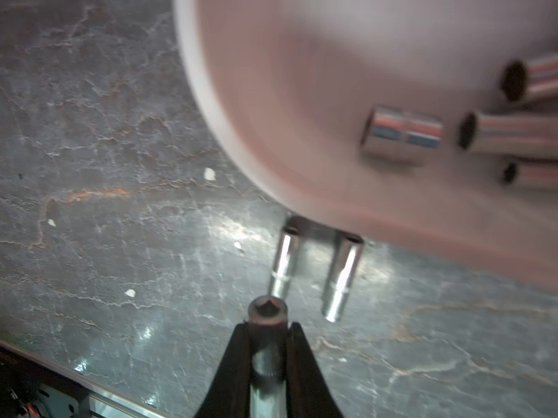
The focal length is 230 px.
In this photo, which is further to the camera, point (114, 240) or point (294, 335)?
point (114, 240)

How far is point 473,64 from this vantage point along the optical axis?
0.097 meters

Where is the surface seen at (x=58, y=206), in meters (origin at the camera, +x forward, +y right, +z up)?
(0.166, -0.165, 0.002)

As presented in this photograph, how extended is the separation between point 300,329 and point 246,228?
0.066 metres

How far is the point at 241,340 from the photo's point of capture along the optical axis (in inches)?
3.24

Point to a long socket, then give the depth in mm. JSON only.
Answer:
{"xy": [268, 312], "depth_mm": 86}

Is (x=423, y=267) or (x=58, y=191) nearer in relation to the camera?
(x=423, y=267)

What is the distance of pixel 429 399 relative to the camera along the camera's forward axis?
149 mm

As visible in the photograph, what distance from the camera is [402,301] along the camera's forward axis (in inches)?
5.30

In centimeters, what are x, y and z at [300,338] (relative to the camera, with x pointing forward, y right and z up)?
(8.4, 0.7, -4.3)

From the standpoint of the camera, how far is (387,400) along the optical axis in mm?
155

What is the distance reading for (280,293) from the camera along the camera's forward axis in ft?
0.452

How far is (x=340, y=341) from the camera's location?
15.0cm

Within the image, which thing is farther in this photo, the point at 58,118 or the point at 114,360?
the point at 114,360

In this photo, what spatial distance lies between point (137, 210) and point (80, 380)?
20.1 cm

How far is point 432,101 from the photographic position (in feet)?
0.336

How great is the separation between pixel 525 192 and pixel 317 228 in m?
0.086

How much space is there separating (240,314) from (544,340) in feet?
0.535
